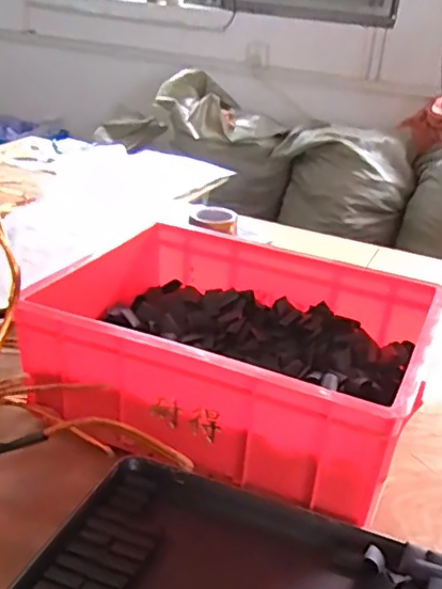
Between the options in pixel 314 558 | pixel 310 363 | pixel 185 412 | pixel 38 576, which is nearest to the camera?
pixel 38 576

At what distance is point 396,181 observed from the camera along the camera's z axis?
7.881ft

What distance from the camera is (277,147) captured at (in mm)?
2443

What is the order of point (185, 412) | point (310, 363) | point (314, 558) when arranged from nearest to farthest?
point (314, 558) → point (185, 412) → point (310, 363)

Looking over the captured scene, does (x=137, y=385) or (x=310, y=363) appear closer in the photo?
(x=137, y=385)

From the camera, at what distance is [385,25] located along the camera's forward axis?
8.176 ft

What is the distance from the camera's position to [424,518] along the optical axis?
0.58 meters

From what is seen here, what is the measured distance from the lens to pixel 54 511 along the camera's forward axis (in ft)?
1.89

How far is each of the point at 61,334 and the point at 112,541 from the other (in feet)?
0.66

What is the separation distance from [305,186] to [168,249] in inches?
69.96

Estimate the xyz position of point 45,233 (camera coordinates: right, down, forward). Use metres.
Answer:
(-0.279, -0.094, 1.000)

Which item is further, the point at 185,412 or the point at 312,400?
the point at 185,412

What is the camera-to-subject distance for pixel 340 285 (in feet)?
2.49

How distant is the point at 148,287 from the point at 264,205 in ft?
5.83

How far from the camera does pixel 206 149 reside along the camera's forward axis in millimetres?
2535

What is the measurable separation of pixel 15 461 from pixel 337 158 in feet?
6.82

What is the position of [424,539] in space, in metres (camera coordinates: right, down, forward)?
(0.192, 0.232, 0.555)

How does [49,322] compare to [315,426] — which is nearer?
[315,426]

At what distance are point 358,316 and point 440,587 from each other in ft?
1.17

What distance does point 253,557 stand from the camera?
21.00 inches

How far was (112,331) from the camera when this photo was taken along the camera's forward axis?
1.911 ft

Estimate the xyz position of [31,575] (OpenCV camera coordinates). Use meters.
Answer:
(-0.154, 0.229, 0.481)

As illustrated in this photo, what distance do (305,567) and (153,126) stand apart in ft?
8.37
